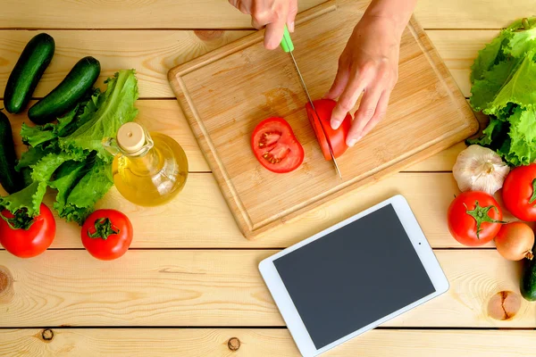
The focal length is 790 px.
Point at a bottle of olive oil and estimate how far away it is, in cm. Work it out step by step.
Location: (146, 165)
Edges: (118, 130), (173, 196)
Span in pixels = √((173 - 118)² + (196 - 130)²) = 86 px
True span ≈ 10.6 cm
Depth = focal length × true span / span in pixels = 790 × 10.6 / 86 = 97.4 cm
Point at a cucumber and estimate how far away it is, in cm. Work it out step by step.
Location: (66, 92)
Edges: (34, 122), (98, 62)
Span in pixels = √((98 - 34)² + (122 - 62)²) = 88 px
True span ≈ 11.3 cm
Depth = focal length × true span / span in pixels = 790 × 11.3 / 88 = 101.4 cm
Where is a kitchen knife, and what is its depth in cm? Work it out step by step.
Location: (289, 50)
Edges: (286, 25), (341, 177)
Span in pixels = √((341 - 286)² + (177 - 25)²) = 162 px
True span ≈ 19.8 cm
Depth = focal length × true span / span in pixels = 790 × 19.8 / 162 = 96.6 cm
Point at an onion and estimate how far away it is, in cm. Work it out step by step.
Location: (515, 241)
Edges: (499, 230), (533, 255)
Span in pixels = √((533 - 499)² + (255 - 230)²) = 42 px
True span ≈ 5.3 cm
Depth = focal length × true span / span in pixels = 790 × 5.3 / 42 = 99.7 cm
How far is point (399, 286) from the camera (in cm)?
102.3
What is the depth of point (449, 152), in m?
1.05
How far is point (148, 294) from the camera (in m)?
1.03
